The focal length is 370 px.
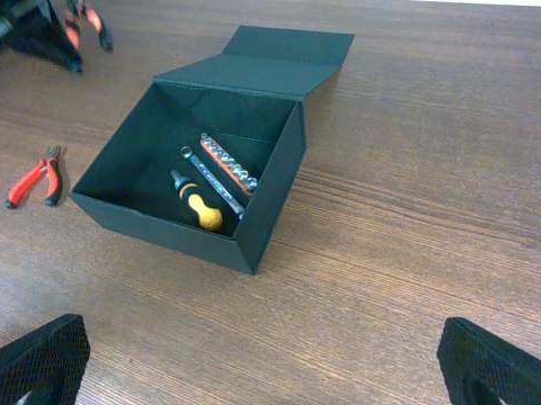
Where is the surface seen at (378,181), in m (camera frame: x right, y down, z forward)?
(0.125, -0.024, 0.427)

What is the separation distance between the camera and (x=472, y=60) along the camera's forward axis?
51.3cm

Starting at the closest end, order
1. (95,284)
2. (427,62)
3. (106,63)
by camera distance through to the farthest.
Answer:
(95,284), (427,62), (106,63)

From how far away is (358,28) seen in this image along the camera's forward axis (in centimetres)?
59.0

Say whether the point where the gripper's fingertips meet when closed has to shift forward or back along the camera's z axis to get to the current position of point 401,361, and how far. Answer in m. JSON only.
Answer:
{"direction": "forward", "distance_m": 0.228}

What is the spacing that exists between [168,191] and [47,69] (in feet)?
1.363

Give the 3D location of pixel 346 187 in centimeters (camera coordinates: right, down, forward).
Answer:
(8.9, -1.8, 42.9)

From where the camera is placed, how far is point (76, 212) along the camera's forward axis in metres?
0.467

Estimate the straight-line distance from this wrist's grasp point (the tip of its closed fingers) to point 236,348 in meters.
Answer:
0.276

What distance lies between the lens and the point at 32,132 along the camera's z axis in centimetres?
56.9

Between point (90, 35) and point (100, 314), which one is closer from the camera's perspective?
point (100, 314)

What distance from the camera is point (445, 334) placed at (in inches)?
3.71

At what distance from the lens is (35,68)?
667 millimetres

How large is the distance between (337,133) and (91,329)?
0.367 metres

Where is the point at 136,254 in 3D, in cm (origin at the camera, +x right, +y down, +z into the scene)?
(-15.4, 6.1, 41.9)

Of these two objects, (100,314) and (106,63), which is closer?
(100,314)

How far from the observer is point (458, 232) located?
38.0 centimetres

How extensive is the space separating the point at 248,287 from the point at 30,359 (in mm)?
313

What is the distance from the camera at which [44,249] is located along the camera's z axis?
44.2cm

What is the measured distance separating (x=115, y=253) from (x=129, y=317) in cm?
8.3

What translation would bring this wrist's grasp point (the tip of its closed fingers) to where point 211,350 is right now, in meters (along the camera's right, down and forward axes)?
(-0.055, 0.108, 0.256)

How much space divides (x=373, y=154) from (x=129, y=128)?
11.69 inches

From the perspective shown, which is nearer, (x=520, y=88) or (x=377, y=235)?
(x=377, y=235)

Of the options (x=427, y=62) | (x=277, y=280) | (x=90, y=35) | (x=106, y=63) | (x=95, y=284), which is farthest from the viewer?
(x=90, y=35)

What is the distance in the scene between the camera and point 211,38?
634 millimetres

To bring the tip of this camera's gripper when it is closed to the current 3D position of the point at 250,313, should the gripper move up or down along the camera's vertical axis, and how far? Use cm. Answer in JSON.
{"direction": "down", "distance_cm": 7.6}
